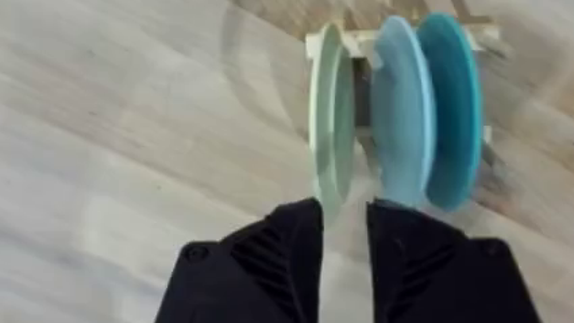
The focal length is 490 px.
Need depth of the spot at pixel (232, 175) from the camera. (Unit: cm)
37.7
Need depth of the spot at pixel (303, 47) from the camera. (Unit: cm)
33.6
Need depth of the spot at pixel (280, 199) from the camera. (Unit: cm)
38.3
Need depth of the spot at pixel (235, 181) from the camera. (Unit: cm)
37.9
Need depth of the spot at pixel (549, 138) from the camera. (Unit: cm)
35.0
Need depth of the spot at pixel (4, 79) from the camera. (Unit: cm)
35.9
